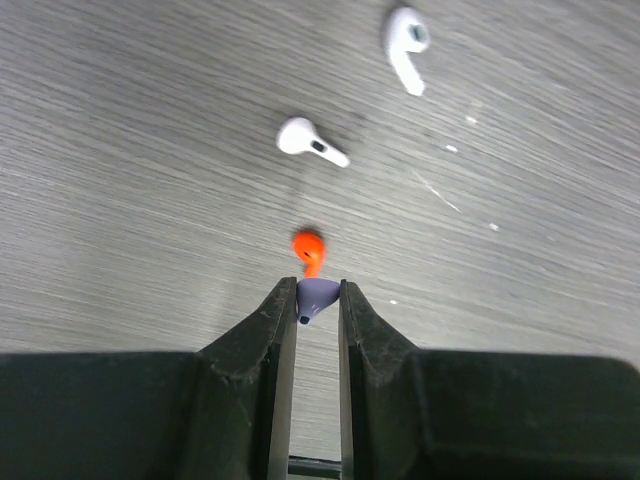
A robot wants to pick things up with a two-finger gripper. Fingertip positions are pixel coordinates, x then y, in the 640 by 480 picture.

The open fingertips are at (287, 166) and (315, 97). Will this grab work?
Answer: Yes

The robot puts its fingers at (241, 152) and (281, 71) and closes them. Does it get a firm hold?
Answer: No

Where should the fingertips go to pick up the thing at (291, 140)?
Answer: [[303, 174], [333, 97]]

